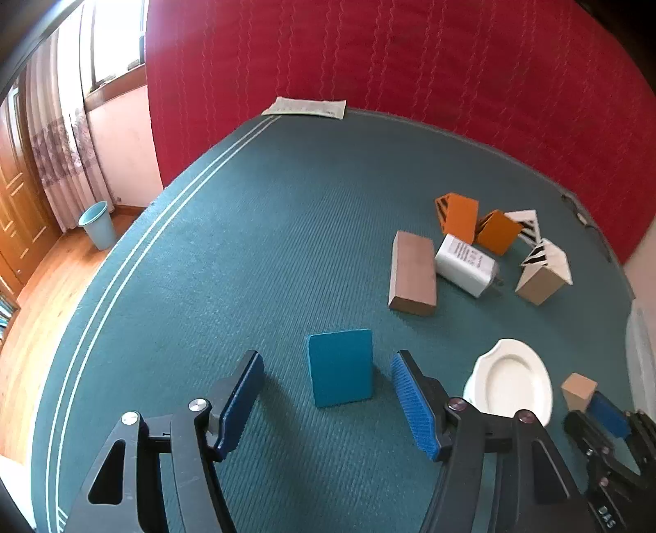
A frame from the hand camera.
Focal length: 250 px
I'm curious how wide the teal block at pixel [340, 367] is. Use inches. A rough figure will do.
1 inch.
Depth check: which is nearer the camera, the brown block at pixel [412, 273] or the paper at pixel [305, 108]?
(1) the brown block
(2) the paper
(1)
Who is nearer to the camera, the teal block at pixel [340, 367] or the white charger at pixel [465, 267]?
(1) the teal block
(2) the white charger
(1)
